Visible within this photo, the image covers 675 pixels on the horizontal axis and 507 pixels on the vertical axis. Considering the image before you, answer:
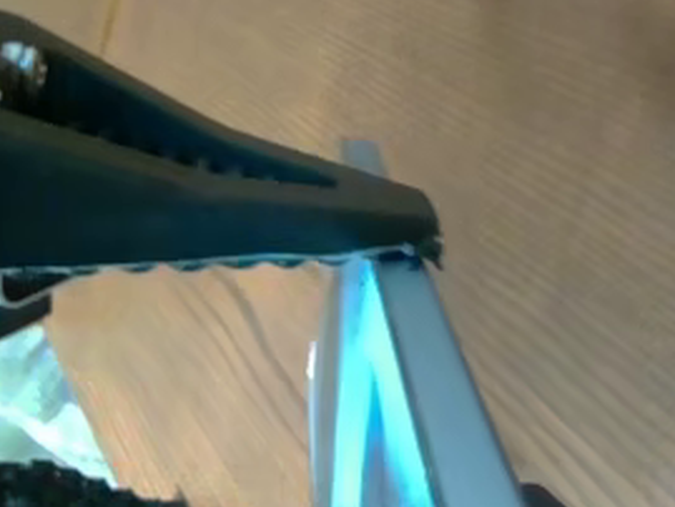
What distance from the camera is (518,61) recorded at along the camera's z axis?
33.3 cm

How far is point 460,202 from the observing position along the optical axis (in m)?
0.35

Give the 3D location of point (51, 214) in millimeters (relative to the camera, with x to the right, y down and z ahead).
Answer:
(-31, -4, 87)

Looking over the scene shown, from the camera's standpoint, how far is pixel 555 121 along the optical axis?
1.034 feet

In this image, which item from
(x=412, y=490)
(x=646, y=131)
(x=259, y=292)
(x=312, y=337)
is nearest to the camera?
(x=412, y=490)

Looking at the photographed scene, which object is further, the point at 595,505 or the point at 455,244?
the point at 455,244

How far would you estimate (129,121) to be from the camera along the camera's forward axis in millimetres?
118

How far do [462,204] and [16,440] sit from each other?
72.2cm

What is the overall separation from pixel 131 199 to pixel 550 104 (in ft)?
0.84

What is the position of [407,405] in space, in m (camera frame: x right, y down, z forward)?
(0.007, 0.015, 0.080)

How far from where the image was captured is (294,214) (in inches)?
4.03

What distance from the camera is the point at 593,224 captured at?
11.70 inches

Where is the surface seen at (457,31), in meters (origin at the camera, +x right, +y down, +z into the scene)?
(0.053, -0.098, 0.364)

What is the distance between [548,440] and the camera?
304 millimetres

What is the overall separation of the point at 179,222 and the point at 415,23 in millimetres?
316

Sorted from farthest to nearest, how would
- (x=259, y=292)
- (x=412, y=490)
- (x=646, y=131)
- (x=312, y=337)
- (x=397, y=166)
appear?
(x=259, y=292)
(x=312, y=337)
(x=397, y=166)
(x=646, y=131)
(x=412, y=490)

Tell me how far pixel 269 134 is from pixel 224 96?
0.220 ft

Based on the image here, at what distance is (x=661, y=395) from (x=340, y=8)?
0.27 meters

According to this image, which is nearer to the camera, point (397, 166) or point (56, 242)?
point (56, 242)

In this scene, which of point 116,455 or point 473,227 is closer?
point 473,227

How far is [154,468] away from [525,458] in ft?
1.10

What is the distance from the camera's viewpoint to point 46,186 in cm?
8.7

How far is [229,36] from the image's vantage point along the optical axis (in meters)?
0.54
